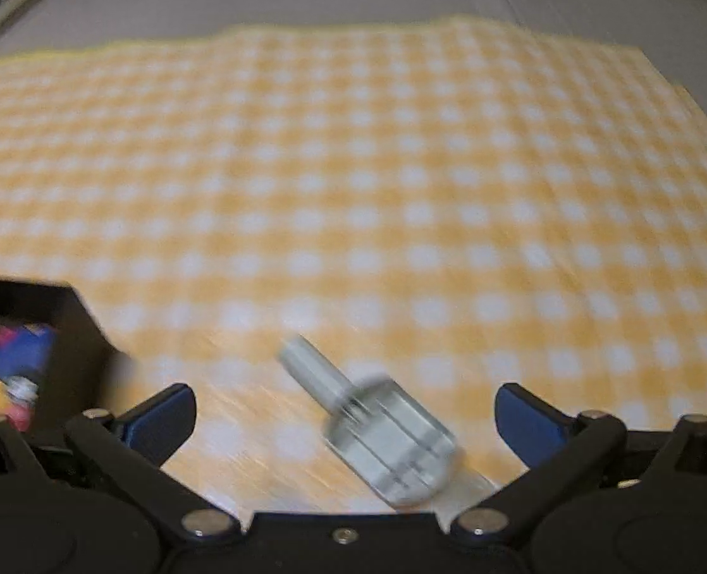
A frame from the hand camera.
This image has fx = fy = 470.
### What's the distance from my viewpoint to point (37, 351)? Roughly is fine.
Maybe 24 cm.

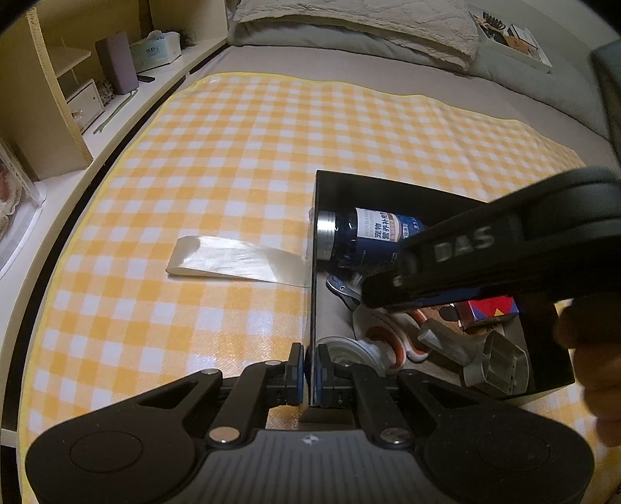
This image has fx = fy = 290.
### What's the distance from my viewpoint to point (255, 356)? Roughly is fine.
Maybe 20 cm.

